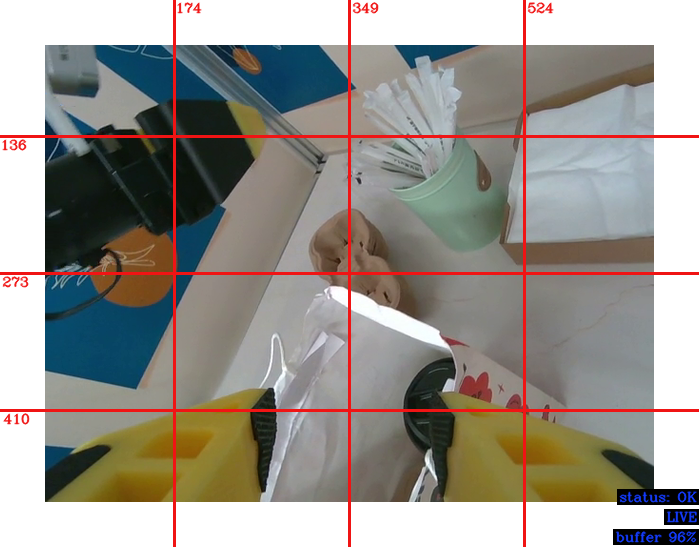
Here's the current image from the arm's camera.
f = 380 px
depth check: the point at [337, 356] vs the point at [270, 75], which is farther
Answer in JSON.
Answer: {"result": "point at [270, 75]"}
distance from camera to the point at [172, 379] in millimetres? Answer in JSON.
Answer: {"result_mm": 788}
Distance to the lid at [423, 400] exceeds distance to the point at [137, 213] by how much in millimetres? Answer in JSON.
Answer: {"result_mm": 111}
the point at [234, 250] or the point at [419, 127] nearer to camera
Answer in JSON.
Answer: {"result": "point at [419, 127]"}
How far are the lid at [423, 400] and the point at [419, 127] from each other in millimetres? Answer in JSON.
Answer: {"result_mm": 314}
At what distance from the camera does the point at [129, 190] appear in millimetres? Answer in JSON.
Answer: {"result_mm": 202}
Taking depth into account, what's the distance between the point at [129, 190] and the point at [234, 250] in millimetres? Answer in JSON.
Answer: {"result_mm": 666}
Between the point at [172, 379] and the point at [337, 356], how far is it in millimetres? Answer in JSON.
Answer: {"result_mm": 620}
